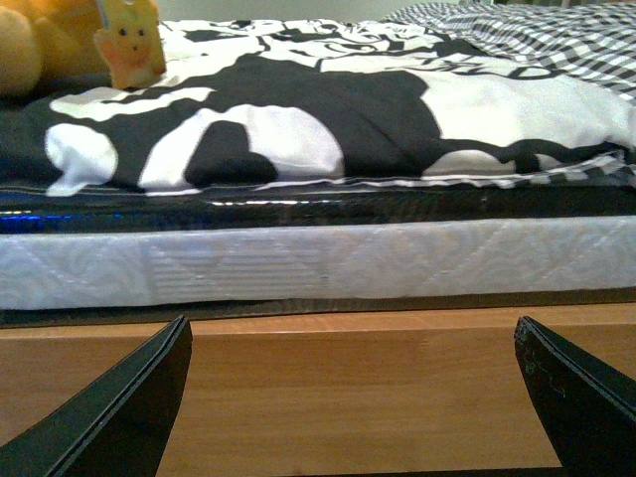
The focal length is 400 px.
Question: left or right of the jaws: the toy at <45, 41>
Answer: Left.

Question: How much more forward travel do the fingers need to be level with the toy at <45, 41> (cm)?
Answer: Looks like 25.2 cm.

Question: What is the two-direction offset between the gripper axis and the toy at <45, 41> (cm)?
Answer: Shift 21.3 cm to the left and 5.3 cm up.

